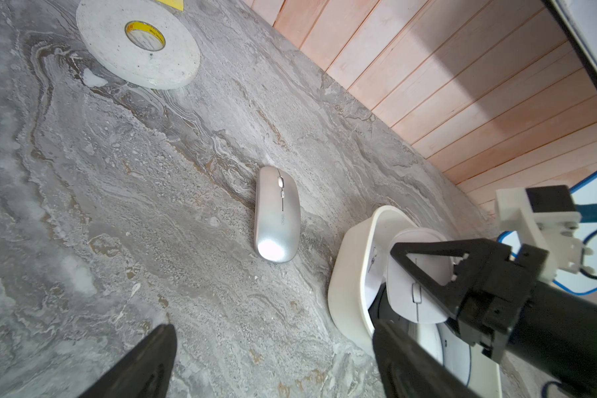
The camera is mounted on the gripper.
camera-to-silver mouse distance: 24.5cm
